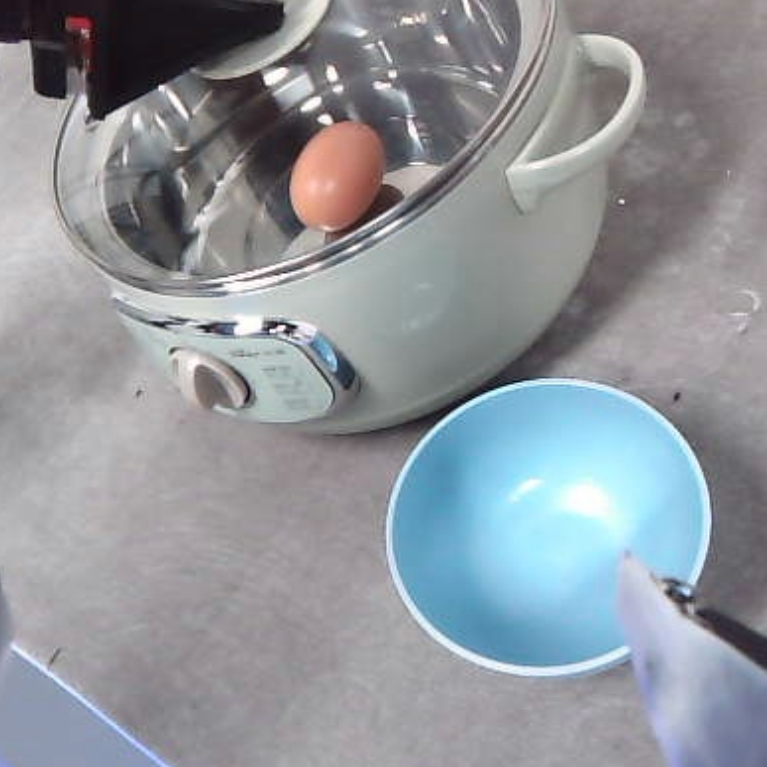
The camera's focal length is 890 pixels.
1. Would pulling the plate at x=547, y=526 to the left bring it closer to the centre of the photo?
yes
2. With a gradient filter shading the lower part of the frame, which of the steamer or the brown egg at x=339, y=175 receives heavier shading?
the steamer
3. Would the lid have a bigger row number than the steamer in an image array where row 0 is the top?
no
